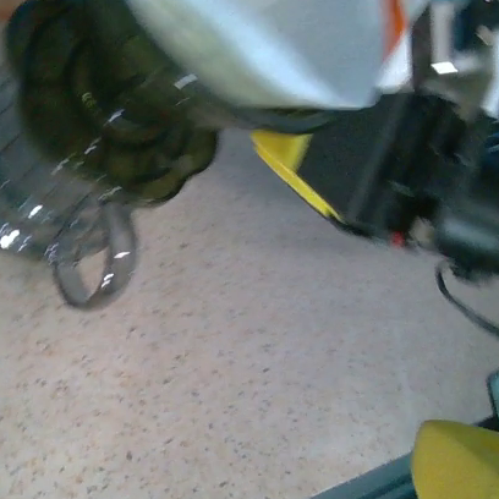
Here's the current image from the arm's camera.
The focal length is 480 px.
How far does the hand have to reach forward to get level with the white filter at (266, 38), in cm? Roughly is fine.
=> About 6 centimeters.
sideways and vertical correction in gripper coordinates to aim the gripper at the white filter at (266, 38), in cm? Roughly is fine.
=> 2 centimeters to the right, 7 centimeters up.
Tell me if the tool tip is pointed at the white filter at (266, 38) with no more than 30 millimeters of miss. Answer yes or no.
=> no
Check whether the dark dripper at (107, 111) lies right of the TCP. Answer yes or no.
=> no
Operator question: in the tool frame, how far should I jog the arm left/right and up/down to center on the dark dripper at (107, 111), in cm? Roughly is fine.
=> 3 centimeters to the left, 4 centimeters up.
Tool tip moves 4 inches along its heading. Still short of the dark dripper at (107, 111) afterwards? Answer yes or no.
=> yes
